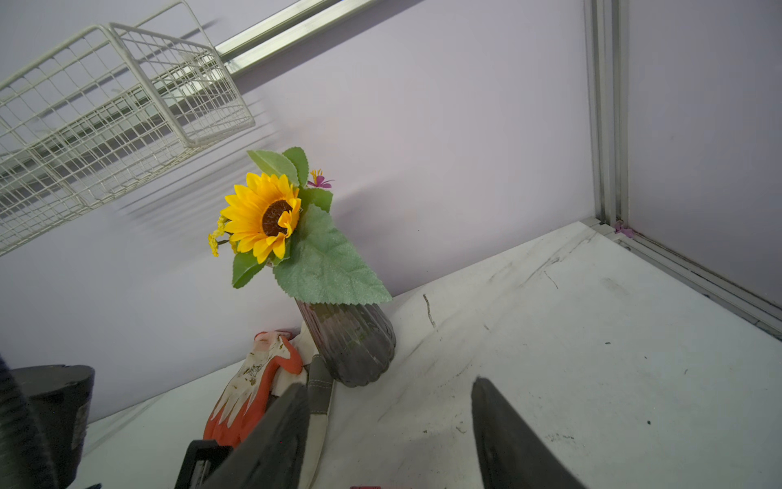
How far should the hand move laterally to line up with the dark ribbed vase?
3.8 cm to the left.
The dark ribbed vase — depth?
32.7 cm.
